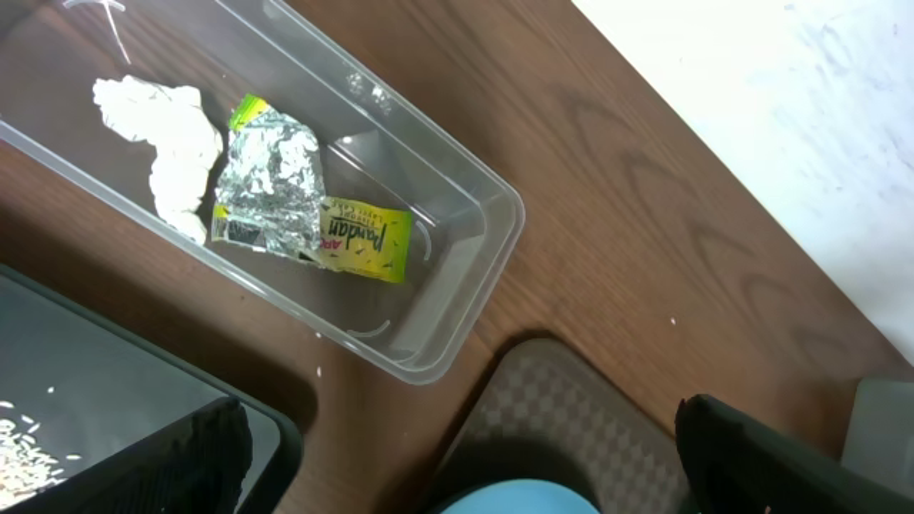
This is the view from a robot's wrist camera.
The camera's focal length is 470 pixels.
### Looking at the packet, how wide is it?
I'd estimate 64 mm.

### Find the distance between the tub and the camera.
Around 306 mm.

